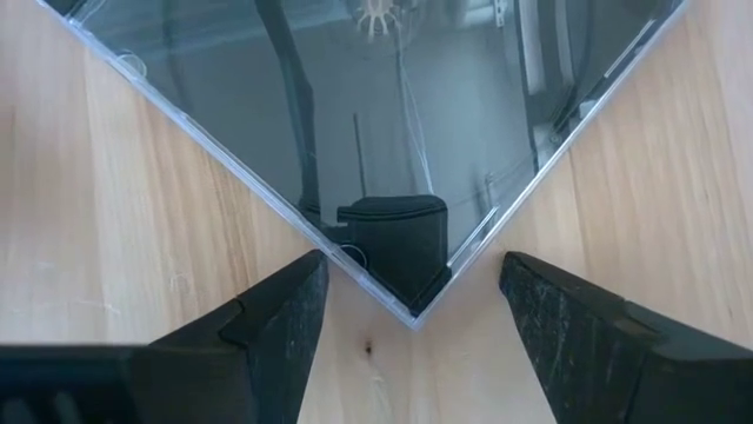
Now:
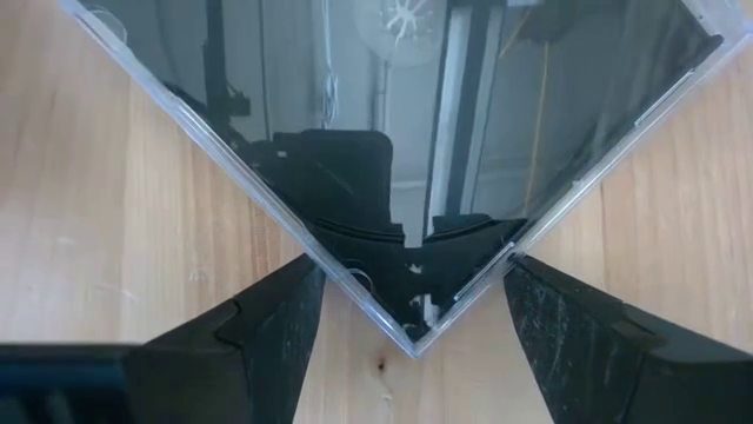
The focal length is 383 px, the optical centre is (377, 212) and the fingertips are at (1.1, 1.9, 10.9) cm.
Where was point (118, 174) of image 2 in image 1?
[87, 188]
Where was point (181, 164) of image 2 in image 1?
[148, 168]
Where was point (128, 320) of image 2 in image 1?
[113, 333]
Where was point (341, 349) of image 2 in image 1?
[327, 335]
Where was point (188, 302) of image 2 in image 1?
[171, 307]
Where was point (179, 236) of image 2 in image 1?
[155, 243]
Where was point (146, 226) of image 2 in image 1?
[120, 238]
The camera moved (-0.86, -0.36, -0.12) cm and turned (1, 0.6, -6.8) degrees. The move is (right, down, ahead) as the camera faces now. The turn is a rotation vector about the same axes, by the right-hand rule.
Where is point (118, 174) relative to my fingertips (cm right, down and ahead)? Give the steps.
In image 1: (87, 188)
Lens distortion: small
Without the rotation = (87, 188) rotated by (-1, -0.6, 6.8) degrees = (86, 160)
Disparity in x = 86 - 118 = -32 px
Pixels from centre = 86 - 377 = -291 px
Depth = (focal length × move right - pixels from centre × move ahead) / disparity = (383 × (-0.86) - (-291) × (-0.12)) / (-32) = (-329.38 - 34.92) / (-32) = -364.3 / (-32) = 11.4 cm
Right of the camera = (x - centre x) × depth / focal length = (118 - 377) × 11.4 / 383 = -7.7 cm
Down from the camera = (y - centre y) × depth / focal length = (174 - 212) × 11.4 / 383 = -1.1 cm
From the fingertips = (right, down, depth) - fingertips = (-7.7, -1.1, 11.4) - (1.1, 1.9, 10.9) = (-8.8, -3.0, 0.5) cm
Is that point where the fingertips would close? no
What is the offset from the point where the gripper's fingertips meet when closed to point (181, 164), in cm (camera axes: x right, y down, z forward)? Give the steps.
In image 1: (148, 168)
Lens distortion: small
Without the rotation = (148, 168) rotated by (-1, -0.6, 6.8) degrees = (150, 147)
Disparity in x = 150 - 181 = -31 px
Pixels from centre = 150 - 377 = -227 px
Depth = (focal length × move right - pixels from centre × move ahead) / disparity = (383 × (-0.86) - (-227) × (-0.12)) / (-31) = (-329.38 - 27.24) / (-31) = -356.62 / (-31) = 11.5 cm
Right of the camera = (x - centre x) × depth / focal length = (181 - 377) × 11.5 / 383 = -5.9 cm
Down from the camera = (y - centre y) × depth / focal length = (164 - 212) × 11.5 / 383 = -1.4 cm
From the fingertips = (right, down, depth) - fingertips = (-5.9, -1.4, 11.5) - (1.1, 1.9, 10.9) = (-7.0, -3.3, 0.6) cm
Is that point where the fingertips would close? no
